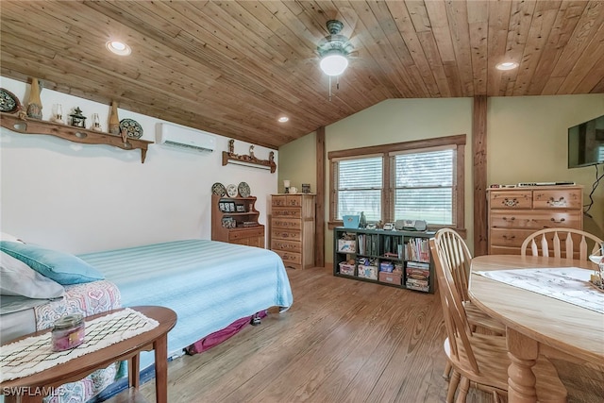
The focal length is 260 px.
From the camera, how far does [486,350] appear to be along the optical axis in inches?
50.3

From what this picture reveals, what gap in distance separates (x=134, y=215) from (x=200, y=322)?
2044 mm

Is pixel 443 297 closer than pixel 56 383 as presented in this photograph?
No

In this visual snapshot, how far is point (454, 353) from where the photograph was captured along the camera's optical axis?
4.00 ft

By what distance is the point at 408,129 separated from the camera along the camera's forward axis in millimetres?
3949

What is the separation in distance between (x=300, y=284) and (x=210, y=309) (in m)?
1.91

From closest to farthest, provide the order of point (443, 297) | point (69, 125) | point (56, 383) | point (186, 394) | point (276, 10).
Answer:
point (56, 383), point (443, 297), point (186, 394), point (276, 10), point (69, 125)

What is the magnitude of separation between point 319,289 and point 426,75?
9.79ft

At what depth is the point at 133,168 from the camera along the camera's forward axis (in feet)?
10.6

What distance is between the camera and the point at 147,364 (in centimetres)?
160

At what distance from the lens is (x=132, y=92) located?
2.94 meters

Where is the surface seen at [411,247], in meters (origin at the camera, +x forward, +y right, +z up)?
(3.56, 1.52, -0.64)

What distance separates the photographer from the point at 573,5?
5.41 feet

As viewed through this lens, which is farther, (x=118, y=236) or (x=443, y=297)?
(x=118, y=236)

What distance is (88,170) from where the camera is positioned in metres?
2.88

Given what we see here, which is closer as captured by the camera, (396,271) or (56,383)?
(56,383)

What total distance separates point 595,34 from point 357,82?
2.07 metres

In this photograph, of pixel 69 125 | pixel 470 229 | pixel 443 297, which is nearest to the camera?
pixel 443 297

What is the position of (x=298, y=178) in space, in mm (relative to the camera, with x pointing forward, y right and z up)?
(5109, -66, 449)

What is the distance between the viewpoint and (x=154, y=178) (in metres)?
3.46

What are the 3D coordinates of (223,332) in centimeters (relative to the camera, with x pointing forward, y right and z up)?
(220, -67, -112)

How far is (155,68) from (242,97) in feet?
3.40

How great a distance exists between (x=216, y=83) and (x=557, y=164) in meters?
4.12
